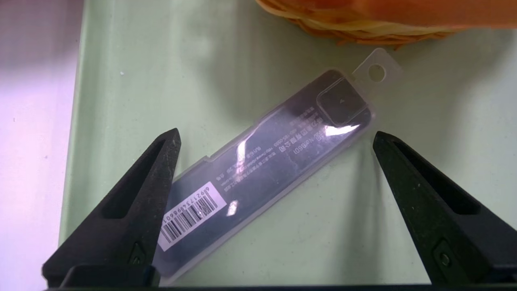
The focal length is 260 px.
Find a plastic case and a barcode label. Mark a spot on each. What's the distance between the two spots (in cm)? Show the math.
Plastic case: pixel (239, 180), depth: about 11.7 cm
Barcode label: pixel (205, 202), depth: about 11.6 cm
Difference across the image: about 1.8 cm
Depth difference = 11.7 - 11.6 = 0.1 cm
Total distance = sqrt(difference across the image^2 + depth difference^2) = sqrt(1.8^2 + 0.1^2) = 1.8 cm
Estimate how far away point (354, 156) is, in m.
0.132
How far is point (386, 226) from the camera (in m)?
0.126
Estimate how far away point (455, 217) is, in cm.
7.3
